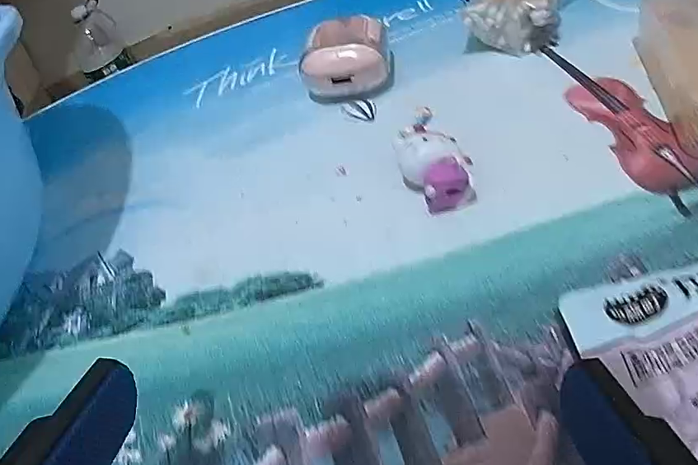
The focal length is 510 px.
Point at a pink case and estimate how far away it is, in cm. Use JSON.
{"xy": [345, 60], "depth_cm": 22.0}
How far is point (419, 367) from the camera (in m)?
0.14
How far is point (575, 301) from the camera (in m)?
0.13
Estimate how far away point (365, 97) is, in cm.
23.6
